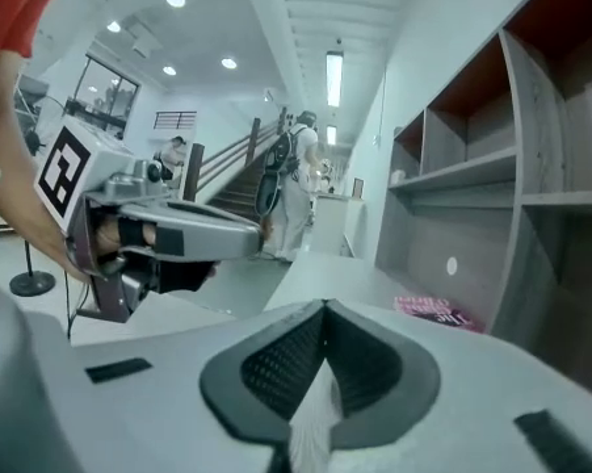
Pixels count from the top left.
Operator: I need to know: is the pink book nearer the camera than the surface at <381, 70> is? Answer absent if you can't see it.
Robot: yes
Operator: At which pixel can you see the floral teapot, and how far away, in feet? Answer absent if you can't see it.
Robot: absent
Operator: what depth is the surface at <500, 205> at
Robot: about 0.9 ft
